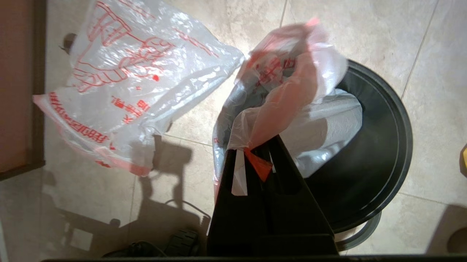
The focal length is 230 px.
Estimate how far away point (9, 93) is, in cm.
57.0
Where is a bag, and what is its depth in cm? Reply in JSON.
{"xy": [151, 62], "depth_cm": 55.9}
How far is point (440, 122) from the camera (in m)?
0.513
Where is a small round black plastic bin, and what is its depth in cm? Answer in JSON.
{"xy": [354, 185], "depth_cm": 36.6}
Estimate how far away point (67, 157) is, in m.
0.684
